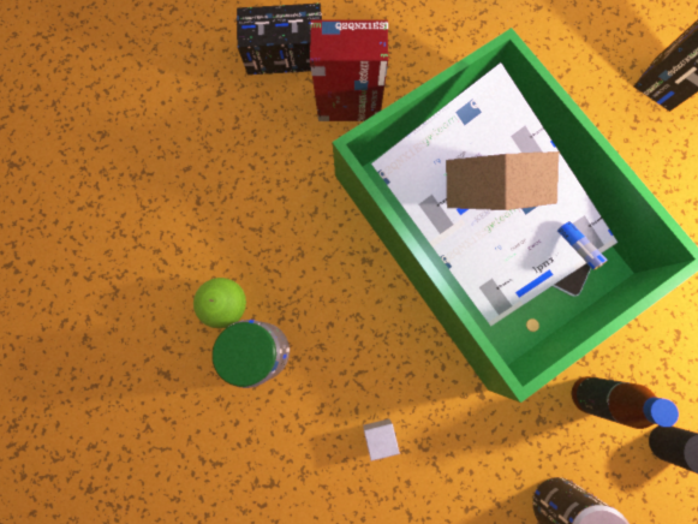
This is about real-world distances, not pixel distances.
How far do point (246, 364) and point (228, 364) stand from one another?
22 mm

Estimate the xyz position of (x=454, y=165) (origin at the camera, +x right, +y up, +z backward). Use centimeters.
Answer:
(13.1, 12.0, -53.0)

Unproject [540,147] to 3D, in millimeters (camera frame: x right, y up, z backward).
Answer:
(258, 155, -580)

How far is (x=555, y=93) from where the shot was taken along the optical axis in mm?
576

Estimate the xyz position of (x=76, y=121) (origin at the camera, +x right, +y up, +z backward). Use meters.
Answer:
(-0.450, 0.231, -0.697)

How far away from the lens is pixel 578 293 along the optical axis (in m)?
0.638

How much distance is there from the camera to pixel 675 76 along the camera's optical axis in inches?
25.51

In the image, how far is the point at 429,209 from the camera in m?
0.602

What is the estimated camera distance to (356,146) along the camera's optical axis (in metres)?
0.590

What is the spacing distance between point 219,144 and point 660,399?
27.13 inches

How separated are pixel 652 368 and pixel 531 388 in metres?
0.259

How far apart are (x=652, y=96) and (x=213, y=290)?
0.757 metres

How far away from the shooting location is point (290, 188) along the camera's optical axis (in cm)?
67.8

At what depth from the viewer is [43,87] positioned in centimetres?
70.9

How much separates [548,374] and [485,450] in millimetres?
171

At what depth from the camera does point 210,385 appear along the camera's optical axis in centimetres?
62.4

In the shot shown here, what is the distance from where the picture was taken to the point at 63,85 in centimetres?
70.9

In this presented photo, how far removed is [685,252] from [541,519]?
394 millimetres
